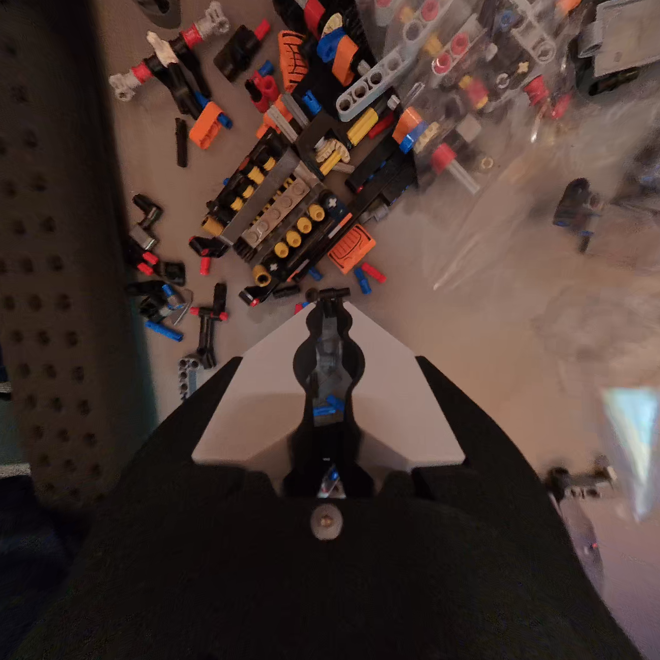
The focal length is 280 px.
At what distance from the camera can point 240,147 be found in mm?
157

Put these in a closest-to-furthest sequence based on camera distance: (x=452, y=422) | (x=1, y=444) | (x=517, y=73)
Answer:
(x=452, y=422), (x=517, y=73), (x=1, y=444)

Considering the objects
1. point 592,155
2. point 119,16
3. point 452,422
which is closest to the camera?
point 452,422

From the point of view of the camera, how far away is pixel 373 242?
0.149m

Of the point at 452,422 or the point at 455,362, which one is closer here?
the point at 452,422

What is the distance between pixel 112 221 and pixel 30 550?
0.221 m

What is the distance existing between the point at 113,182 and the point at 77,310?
0.082 m

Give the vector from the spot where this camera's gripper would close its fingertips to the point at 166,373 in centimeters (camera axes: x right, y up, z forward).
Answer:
(-11.1, -4.4, 3.6)

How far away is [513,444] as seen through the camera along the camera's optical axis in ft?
0.220

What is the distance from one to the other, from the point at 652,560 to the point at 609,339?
13.5 centimetres

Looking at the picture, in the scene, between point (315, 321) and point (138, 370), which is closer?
point (315, 321)

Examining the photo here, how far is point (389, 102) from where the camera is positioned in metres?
0.120

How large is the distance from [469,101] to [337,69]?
0.196 feet

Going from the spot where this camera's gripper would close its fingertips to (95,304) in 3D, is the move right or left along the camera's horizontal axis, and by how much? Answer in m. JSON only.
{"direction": "left", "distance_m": 0.138}

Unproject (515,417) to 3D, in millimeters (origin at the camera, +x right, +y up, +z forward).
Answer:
(107, -50, 159)

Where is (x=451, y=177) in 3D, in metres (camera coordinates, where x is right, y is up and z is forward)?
(0.064, 0.080, 0.145)

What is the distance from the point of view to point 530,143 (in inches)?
5.40

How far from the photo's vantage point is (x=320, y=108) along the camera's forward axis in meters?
0.126

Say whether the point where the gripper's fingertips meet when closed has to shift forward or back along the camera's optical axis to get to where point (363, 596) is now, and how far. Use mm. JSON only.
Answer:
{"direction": "back", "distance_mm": 111}

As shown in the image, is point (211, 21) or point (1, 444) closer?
point (211, 21)

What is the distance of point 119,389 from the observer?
173 mm

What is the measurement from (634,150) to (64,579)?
15.59 inches

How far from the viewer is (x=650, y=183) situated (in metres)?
0.131

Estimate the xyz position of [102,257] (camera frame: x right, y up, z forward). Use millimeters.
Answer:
(-132, 42, 161)

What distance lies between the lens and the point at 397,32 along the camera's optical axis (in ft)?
0.369

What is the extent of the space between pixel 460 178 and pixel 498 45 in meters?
0.047

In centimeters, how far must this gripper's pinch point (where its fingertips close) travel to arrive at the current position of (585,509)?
19.0
